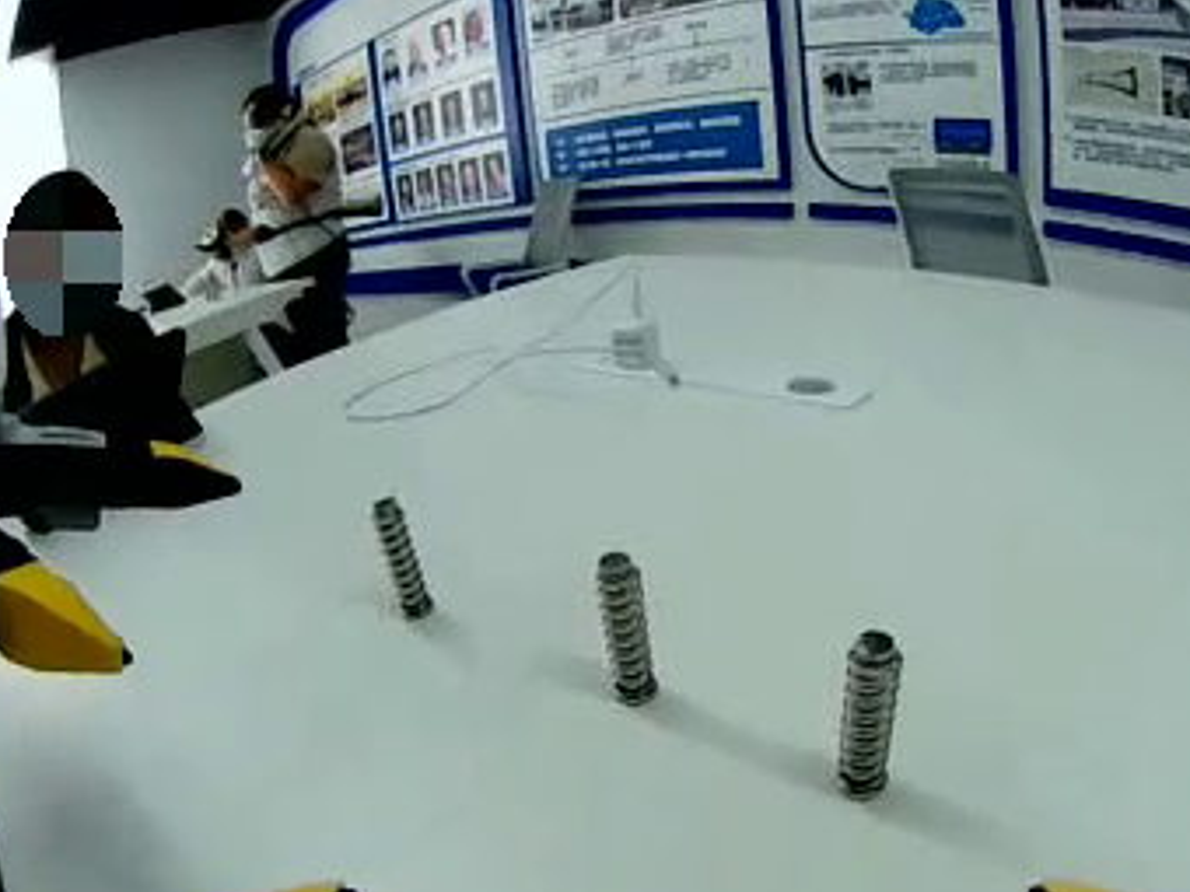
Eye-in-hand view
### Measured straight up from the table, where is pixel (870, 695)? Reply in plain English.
Measured up from the table, pixel (870, 695) is at 41 mm.

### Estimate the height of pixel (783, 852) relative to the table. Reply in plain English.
Pixel (783, 852) is 0 mm above the table.

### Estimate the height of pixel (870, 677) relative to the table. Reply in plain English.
Relative to the table, the height of pixel (870, 677) is 48 mm.

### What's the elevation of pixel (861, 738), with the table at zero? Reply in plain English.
Pixel (861, 738) is 23 mm above the table.

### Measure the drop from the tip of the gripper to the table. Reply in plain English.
The fingertips are 67 mm off the table.

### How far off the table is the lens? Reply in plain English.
The lens's height over the table is 183 mm.

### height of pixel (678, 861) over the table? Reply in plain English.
Measured up from the table, pixel (678, 861) is at 0 mm.

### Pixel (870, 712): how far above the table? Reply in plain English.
Measured up from the table, pixel (870, 712) is at 34 mm.

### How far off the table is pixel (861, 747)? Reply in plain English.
Relative to the table, the height of pixel (861, 747) is 20 mm.

